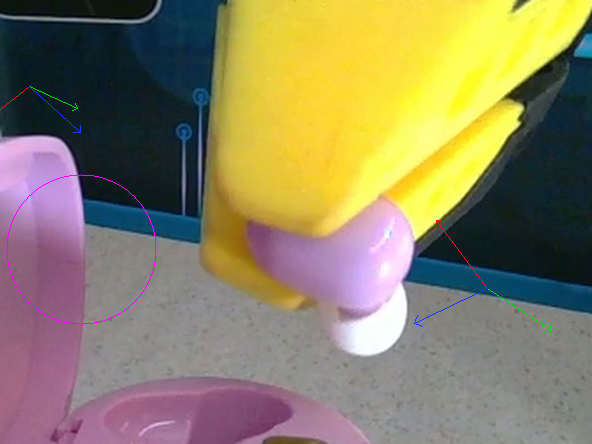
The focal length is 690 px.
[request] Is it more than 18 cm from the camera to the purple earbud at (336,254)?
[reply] Nope.
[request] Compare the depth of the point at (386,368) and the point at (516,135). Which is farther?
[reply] The point at (386,368), I'd say.
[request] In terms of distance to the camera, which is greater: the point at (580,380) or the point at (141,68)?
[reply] The more distant is the point at (141,68).
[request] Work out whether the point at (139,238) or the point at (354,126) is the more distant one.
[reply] The point at (139,238), I'd say.
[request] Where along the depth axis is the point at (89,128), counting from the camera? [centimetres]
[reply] The depth is 75.5 cm.
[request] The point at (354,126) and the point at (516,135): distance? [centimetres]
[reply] Roughly 6.0 cm.
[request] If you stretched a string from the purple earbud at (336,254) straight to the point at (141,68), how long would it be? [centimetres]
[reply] Just about 66.8 cm.
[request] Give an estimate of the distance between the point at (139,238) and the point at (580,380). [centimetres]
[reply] Roughly 41.6 cm.
